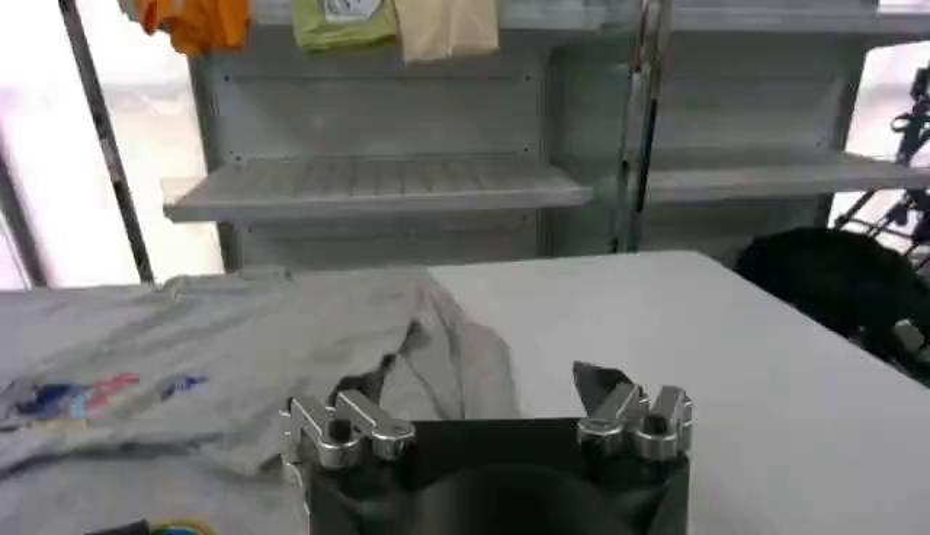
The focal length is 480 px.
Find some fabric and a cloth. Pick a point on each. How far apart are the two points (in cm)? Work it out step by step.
Fabric: pixel (321, 34), depth ≈ 87.3 cm
Cloth: pixel (205, 25), depth ≈ 84.0 cm
Offset in the image plane ≈ 19.6 cm
Depth offset = 87.3 - 84.0 = 3.3 cm
Distance = √(offset in the image plane² + depth offset²) = √(19.6² + 3.3²) = 19.9 cm
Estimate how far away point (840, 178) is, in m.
1.217
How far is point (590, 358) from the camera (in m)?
0.366
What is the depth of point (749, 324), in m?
0.413
